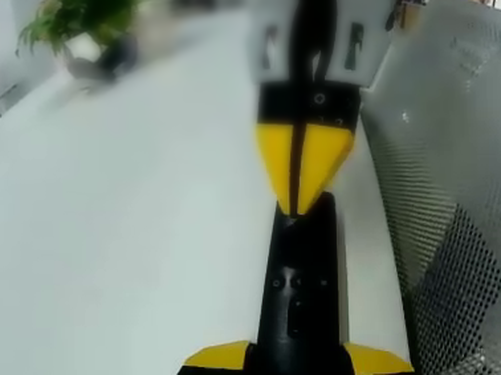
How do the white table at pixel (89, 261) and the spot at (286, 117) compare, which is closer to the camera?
the spot at (286, 117)
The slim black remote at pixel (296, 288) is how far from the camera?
approximately 12.8 cm
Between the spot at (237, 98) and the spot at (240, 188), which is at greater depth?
the spot at (237, 98)
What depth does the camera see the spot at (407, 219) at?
approximately 17.6 cm
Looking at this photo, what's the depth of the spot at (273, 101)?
approximately 13.6 cm
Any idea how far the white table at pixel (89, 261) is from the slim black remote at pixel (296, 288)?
approximately 15.2 cm
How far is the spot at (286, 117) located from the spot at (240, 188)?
approximately 8.9 cm
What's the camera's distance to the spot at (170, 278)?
approximately 16.1 cm
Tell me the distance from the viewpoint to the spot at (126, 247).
approximately 18.4 cm
